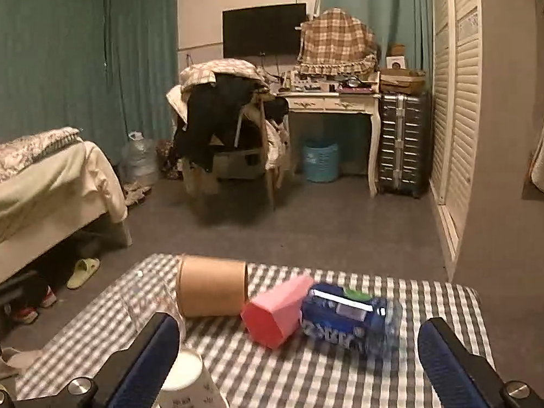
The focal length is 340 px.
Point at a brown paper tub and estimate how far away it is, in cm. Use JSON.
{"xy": [210, 287], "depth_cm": 40.3}
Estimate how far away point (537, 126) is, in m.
0.88
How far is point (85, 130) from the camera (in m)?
2.90
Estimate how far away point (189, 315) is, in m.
0.41
